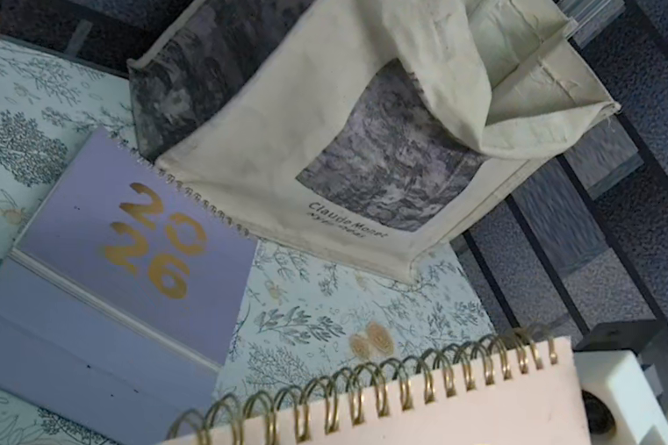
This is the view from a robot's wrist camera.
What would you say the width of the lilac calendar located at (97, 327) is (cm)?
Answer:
15.2 cm
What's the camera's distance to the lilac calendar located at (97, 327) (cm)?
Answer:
38.3 cm
